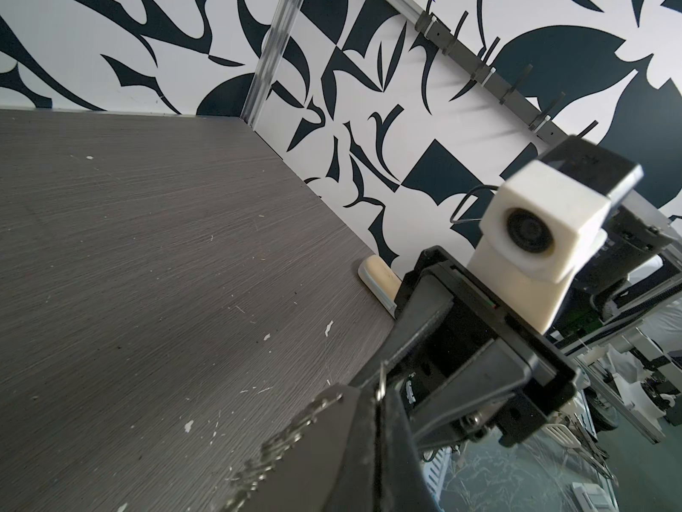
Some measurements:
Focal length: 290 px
Give me the range from the camera to the surface at (323, 306). Report lengths in cm. Tell me briefly.
Looks like 54.5 cm.
Give me the range from the camera to the surface at (356, 330). Report lengths in cm. Tell me briefly.
Looks like 55.0 cm.
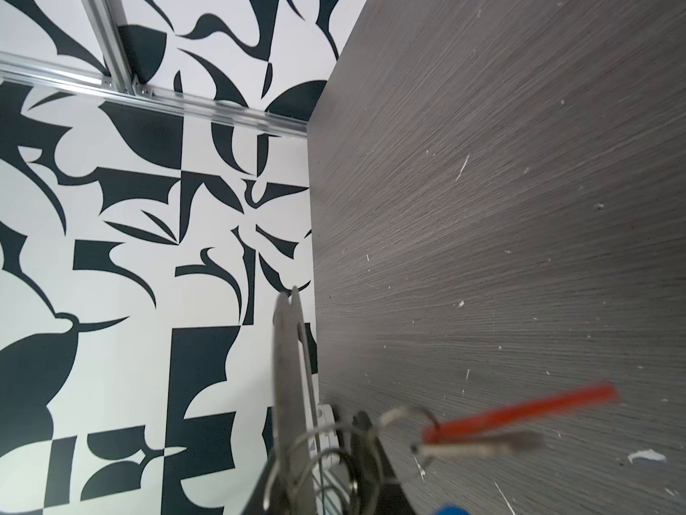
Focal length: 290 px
Give me the range from the camera to the surface at (455, 309). Report lengths in cm. Tell me briefly.
Looks like 27.6 cm.
Give me the range from the camera to the surface at (375, 62). Report lengths in cm. Tell me briefly.
Looks like 42.7 cm.
